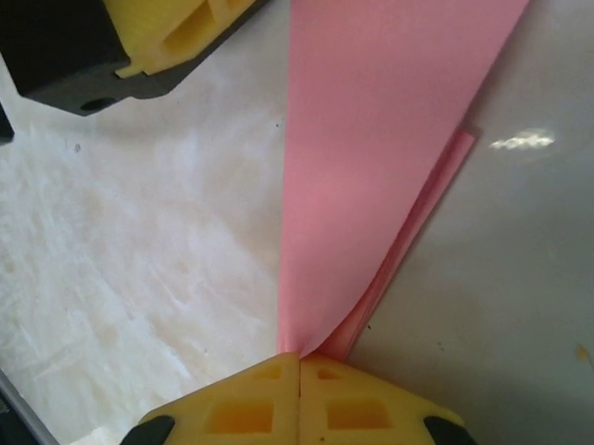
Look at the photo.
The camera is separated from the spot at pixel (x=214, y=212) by eleven centimetres.
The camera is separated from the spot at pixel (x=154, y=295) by thirteen centimetres.
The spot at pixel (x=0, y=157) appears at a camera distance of twenty-one centimetres.
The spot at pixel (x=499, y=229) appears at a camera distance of six centimetres.
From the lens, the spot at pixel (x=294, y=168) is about nine centimetres away.
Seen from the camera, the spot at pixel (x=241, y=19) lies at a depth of seven centimetres.
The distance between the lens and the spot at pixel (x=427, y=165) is seven centimetres.
